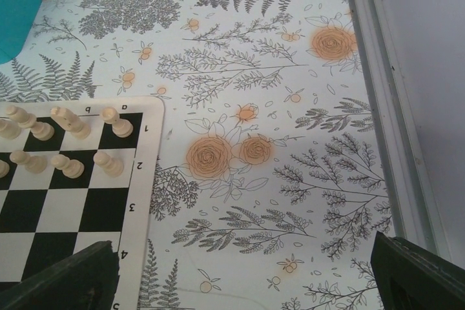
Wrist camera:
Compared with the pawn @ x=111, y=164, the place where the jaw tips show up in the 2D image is lower.
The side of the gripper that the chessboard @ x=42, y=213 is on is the left.
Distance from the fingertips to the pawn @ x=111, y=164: 18 centimetres.
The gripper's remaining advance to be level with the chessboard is 11 centimetres.
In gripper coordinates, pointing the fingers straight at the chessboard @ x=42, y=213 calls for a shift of 18 centimetres left and 7 centimetres down.
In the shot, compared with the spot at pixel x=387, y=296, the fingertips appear higher.
